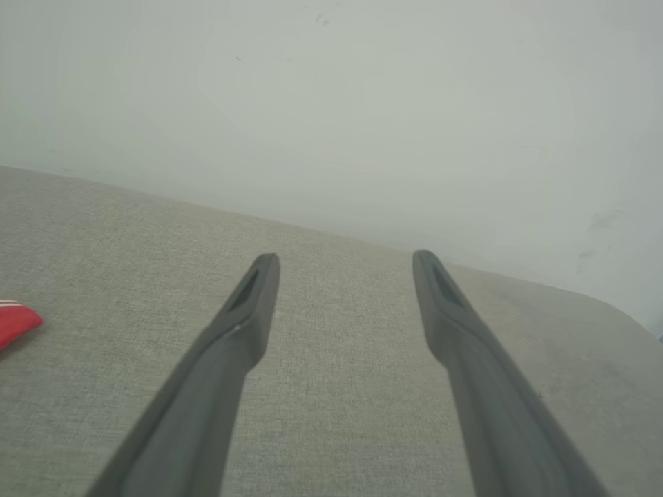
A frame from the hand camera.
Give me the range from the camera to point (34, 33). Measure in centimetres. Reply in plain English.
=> Relative to the camera, point (34, 33) sits at a depth of 50.0 cm.
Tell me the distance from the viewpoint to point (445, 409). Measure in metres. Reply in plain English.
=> From the lens, point (445, 409) is about 0.270 m away.
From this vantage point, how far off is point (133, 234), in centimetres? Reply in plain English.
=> Seen from the camera, point (133, 234) lies at a depth of 34.8 cm.
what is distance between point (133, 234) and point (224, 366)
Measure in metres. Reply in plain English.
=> A string stretched from point (133, 234) to point (224, 366) would measure 0.325 m.
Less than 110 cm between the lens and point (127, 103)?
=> yes
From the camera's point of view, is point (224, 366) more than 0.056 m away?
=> yes
